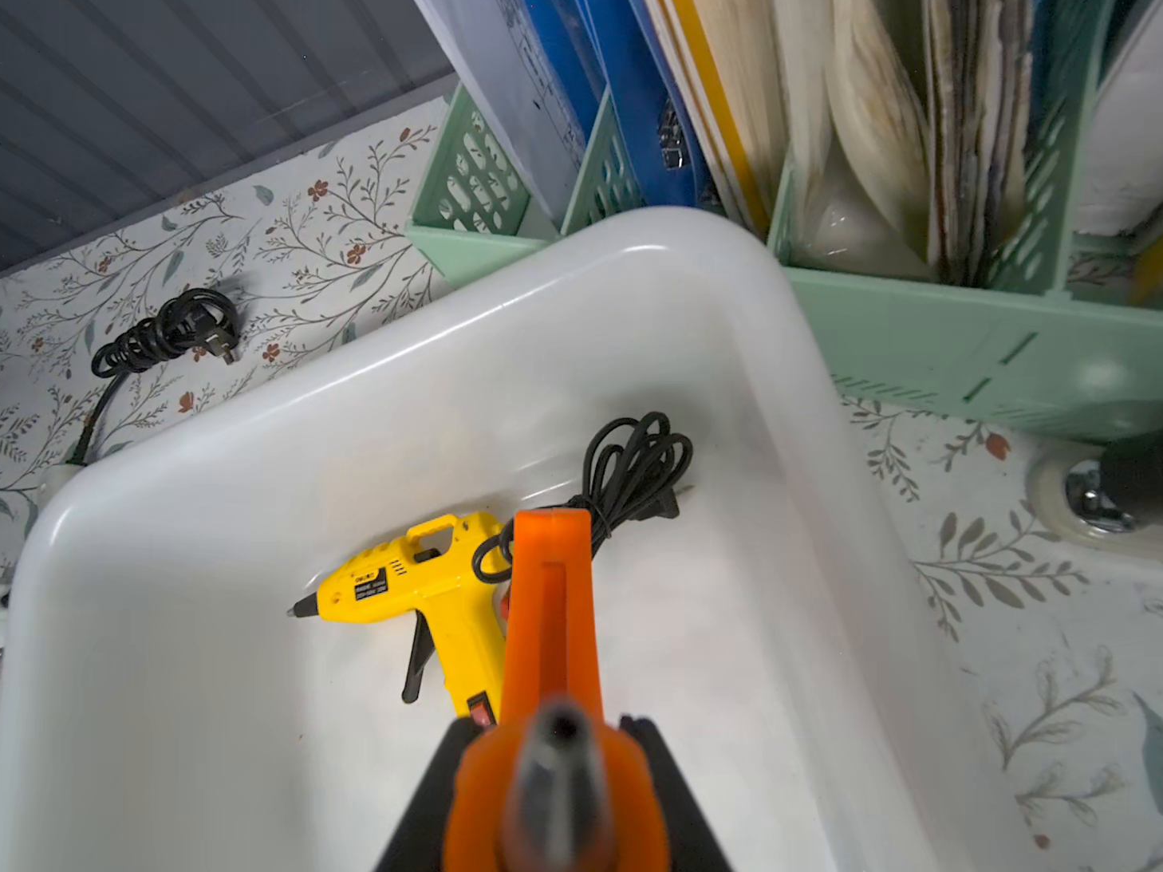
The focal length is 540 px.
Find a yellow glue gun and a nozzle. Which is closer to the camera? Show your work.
Yellow glue gun: at (399, 578), depth: about 26.5 cm
Nozzle: at (558, 821), depth: about 5.8 cm
Compare the depths: 5.8 < 26.5
Closer: nozzle
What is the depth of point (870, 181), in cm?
20.6
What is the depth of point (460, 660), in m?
0.249
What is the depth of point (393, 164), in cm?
40.3
